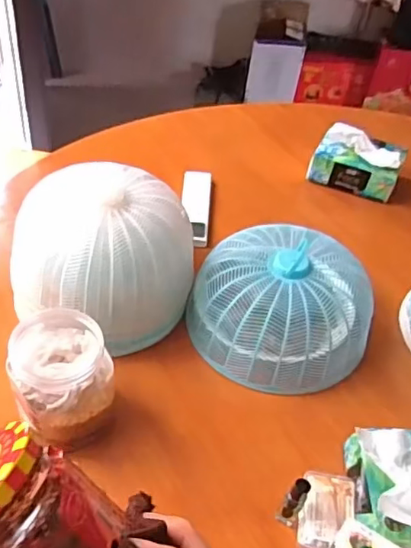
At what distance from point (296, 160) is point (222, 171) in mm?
129

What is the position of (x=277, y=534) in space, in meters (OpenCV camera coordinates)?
(0.075, 0.277, 0.587)

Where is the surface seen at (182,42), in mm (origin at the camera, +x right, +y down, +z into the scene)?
(-125, -959, 2626)

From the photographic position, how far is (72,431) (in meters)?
0.608

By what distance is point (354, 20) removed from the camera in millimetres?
2516

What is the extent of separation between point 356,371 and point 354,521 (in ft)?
0.747

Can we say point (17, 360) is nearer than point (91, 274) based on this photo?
Yes

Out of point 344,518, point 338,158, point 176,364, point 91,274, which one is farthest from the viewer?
point 338,158

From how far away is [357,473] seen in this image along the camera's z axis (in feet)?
2.041

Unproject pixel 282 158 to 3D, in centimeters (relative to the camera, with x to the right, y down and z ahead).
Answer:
(12.2, -18.9, 106.4)

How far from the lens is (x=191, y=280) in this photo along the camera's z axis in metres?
0.758

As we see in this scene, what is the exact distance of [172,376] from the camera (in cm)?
72.0

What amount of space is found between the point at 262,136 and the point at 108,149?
0.912 ft

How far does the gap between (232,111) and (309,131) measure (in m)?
0.148

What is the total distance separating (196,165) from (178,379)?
45.4cm

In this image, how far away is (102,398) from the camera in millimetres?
602

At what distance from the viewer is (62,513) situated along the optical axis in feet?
0.733

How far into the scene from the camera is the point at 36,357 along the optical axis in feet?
1.962

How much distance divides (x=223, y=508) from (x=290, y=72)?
2175 mm

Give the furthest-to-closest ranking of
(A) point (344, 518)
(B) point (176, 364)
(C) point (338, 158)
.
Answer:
1. (C) point (338, 158)
2. (B) point (176, 364)
3. (A) point (344, 518)

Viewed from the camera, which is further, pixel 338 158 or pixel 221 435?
pixel 338 158

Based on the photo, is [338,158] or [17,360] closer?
[17,360]

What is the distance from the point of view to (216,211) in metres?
0.959
